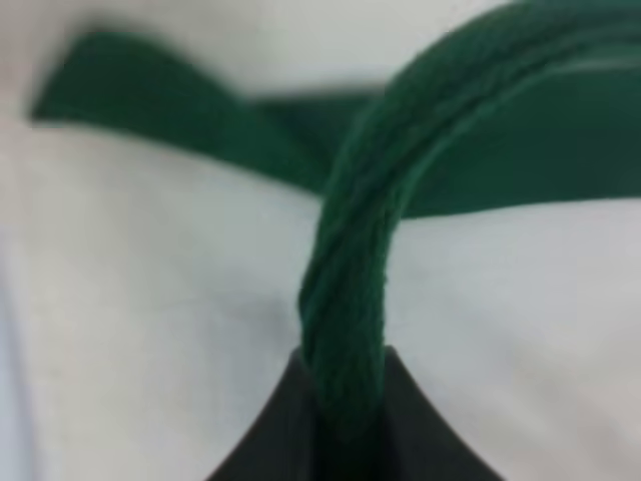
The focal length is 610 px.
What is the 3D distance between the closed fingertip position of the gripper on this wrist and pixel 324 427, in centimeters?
2.3

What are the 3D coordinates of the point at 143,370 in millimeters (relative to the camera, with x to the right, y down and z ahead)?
(-59, 40, 198)

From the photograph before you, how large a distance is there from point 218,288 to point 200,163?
4.0 centimetres

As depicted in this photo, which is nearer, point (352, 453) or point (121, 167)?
point (352, 453)

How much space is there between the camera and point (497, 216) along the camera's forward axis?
20.4cm

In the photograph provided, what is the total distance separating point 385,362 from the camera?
11.2 centimetres

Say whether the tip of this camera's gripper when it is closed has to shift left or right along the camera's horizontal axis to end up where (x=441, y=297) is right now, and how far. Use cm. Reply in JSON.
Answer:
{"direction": "right", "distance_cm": 3.5}

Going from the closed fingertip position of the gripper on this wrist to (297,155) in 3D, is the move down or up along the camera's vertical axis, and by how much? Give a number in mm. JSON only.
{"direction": "up", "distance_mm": 58}

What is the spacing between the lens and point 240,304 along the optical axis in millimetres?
198

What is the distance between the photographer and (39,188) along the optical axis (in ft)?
0.562

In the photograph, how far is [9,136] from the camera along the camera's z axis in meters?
0.169

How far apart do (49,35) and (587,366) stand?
0.201m

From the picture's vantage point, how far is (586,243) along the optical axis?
21.0 centimetres

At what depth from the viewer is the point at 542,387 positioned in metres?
0.220

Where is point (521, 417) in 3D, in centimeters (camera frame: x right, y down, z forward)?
(7.0, 6.2, 22.2)

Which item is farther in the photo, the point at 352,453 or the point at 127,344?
the point at 127,344

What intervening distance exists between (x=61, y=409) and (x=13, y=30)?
115 mm

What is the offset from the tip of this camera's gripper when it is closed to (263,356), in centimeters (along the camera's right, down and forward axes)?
(-2.4, 0.7, 8.0)

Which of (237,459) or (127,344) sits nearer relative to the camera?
(237,459)

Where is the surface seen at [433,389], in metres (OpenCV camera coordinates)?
(0.037, 0.050, 0.212)

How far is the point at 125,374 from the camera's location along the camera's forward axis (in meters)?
0.198

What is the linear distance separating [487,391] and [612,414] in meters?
0.051

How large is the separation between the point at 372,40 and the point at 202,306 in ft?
0.324

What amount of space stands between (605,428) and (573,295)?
0.055m

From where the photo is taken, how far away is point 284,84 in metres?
0.188
